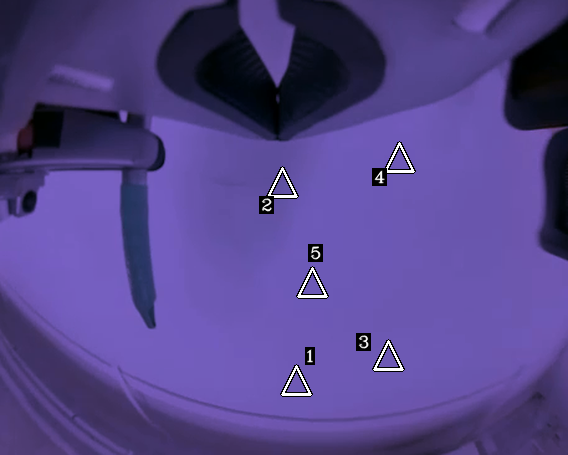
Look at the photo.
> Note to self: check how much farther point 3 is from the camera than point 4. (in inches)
5.4 inches.
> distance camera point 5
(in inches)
17.1 inches.
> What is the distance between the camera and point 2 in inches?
15.0 inches.
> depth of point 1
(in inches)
21.2 inches.
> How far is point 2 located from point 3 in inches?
24.6 inches.
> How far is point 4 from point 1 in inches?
28.9 inches.
